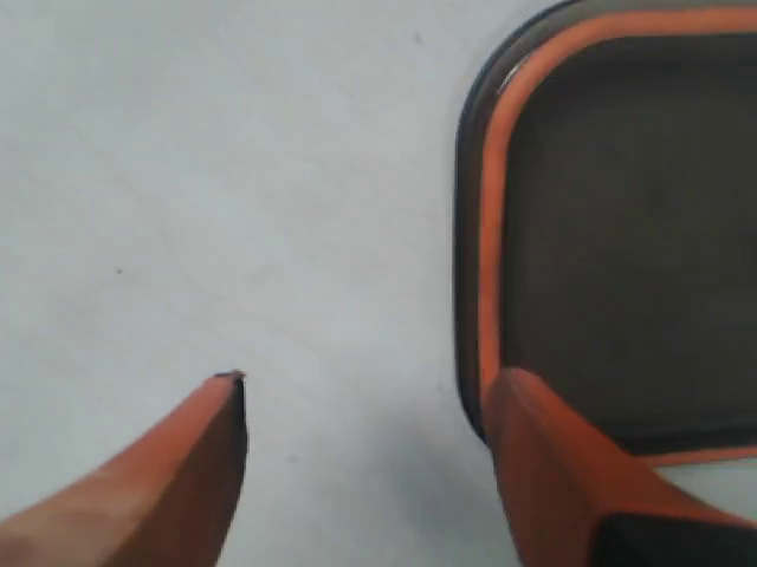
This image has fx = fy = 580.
- Give the distance from the end effector fingertips to the lid seen at column 627, row 236.
A: 10 cm B: 2 cm C: 5 cm D: 1 cm
- A: 10 cm
